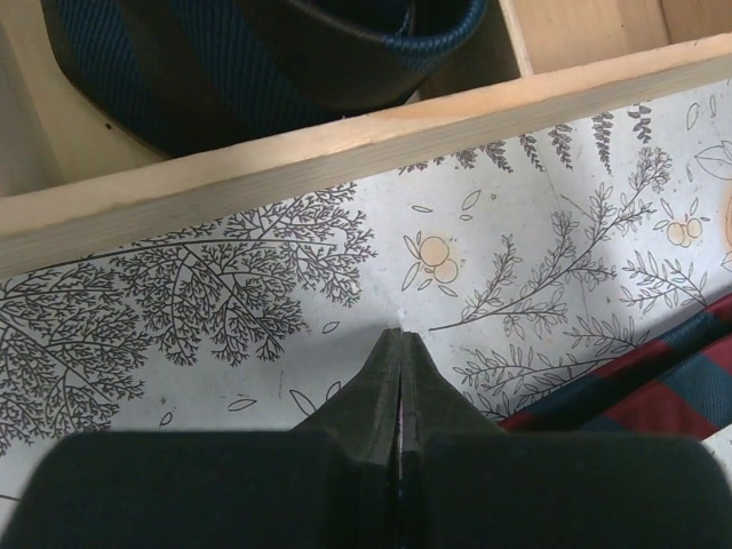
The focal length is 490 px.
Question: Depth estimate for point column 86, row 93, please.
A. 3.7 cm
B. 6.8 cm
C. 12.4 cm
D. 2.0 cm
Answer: C

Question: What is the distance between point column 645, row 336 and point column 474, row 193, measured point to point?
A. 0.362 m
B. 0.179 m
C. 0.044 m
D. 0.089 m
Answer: D

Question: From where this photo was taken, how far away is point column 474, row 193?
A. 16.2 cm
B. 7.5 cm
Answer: A

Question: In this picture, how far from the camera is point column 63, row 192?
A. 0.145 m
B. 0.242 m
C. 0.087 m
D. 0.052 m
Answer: C

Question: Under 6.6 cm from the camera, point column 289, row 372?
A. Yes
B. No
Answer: B

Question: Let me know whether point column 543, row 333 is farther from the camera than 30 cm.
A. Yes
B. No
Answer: B

